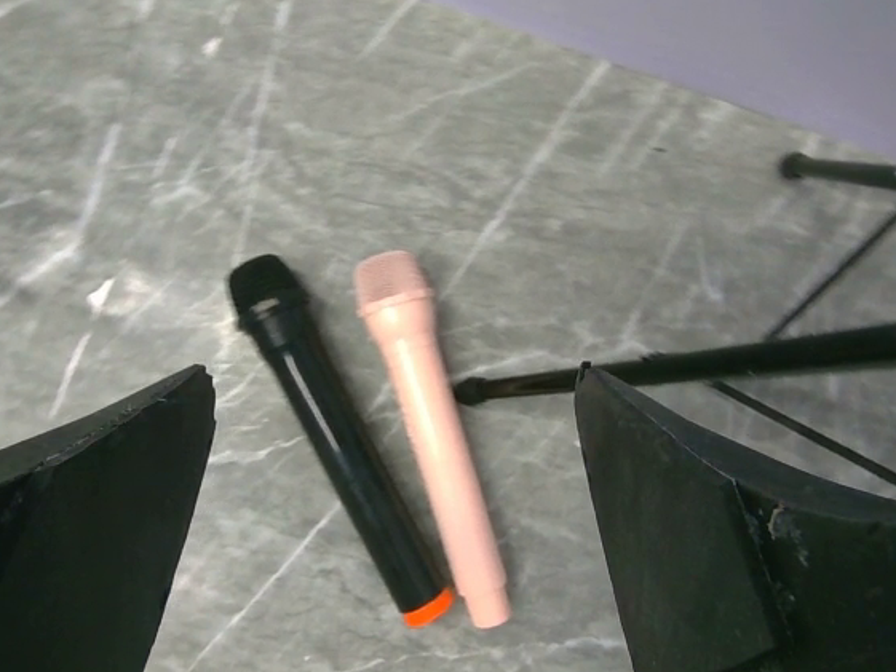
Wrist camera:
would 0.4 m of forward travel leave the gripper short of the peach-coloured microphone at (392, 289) nope
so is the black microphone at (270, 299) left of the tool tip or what yep
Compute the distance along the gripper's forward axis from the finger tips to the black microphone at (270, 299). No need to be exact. 0.16 m
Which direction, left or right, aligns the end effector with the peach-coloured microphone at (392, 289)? left
